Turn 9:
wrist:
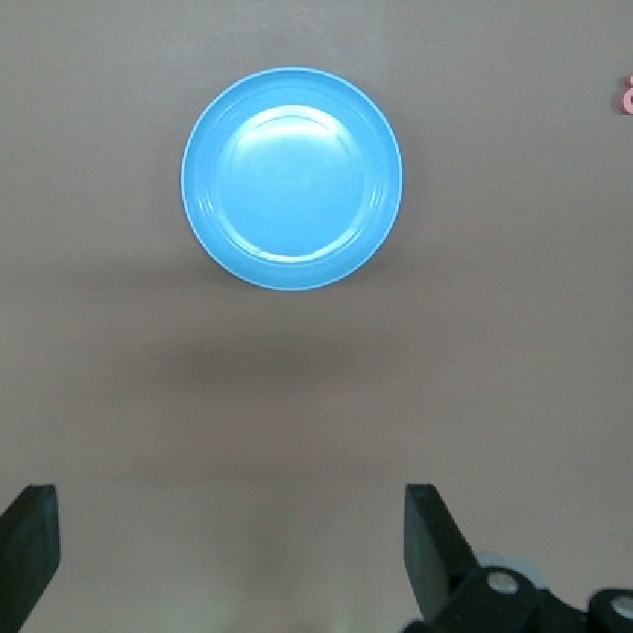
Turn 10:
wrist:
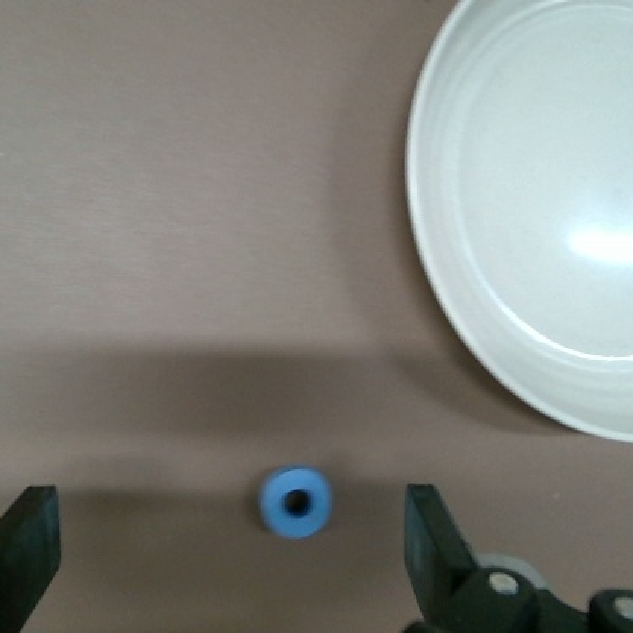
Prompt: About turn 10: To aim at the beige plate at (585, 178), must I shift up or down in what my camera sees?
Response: up

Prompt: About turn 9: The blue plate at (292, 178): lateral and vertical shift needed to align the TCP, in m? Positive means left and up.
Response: -0.030, 0.118

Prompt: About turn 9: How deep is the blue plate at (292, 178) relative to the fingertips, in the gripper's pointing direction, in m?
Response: 0.387

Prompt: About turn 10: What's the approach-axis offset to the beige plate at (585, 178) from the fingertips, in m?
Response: 0.085

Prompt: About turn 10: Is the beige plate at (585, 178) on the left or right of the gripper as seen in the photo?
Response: right

